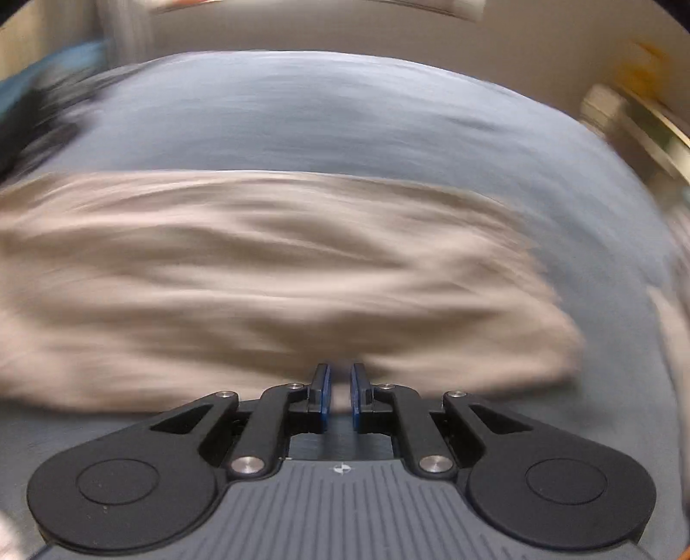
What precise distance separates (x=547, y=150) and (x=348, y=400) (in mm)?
496

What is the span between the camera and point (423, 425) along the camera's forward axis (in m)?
0.08

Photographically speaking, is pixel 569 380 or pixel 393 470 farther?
pixel 569 380

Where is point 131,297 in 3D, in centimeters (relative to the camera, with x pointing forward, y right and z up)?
(18.5, -14.1, -0.1)

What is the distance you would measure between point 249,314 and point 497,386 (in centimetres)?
15.6

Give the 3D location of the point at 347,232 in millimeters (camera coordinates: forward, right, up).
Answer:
(234, 4, 46)

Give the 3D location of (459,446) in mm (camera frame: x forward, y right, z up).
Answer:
(73, 30, -39)

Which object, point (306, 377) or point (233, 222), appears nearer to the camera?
point (306, 377)

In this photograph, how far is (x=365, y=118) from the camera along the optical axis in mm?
369

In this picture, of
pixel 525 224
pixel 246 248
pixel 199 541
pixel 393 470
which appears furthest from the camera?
pixel 525 224

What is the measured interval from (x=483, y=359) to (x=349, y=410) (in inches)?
3.45

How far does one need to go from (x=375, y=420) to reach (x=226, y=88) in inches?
20.81

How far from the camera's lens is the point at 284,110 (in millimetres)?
369

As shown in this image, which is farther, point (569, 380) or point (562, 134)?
point (562, 134)

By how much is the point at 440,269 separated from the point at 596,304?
0.548 ft

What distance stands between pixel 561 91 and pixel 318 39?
1.04 metres

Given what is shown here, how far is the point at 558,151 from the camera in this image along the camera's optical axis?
1.374 ft

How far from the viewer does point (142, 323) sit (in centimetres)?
17.6

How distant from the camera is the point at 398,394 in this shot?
100 millimetres

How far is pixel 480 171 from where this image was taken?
326 mm

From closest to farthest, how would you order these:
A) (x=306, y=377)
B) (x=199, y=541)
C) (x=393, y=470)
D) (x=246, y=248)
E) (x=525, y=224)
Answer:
(x=199, y=541) → (x=393, y=470) → (x=306, y=377) → (x=246, y=248) → (x=525, y=224)

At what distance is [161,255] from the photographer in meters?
0.20

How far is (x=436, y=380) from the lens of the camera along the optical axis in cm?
17.6
